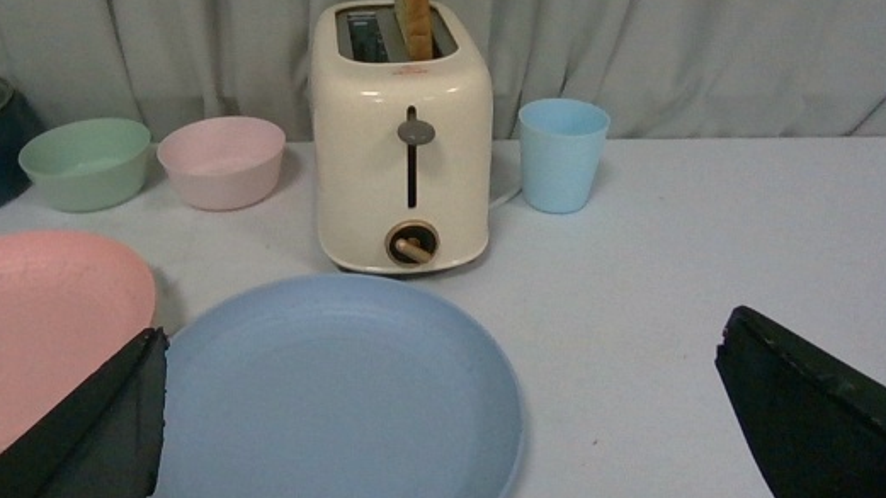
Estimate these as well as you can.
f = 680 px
Would the gripper's fingertips stop short of the blue plate located at 344,410 on a forward move of 15 inches? Answer yes or no. Answer: no
The spot occupied by the cream toaster located at 403,128 is where the blue plate located at 344,410 needs to end up; what move in the camera's left/right, up/down and forward/back directions gets it there? (in inches) Answer: right 1.5 inches; up 6.8 inches; forward 1.2 inches
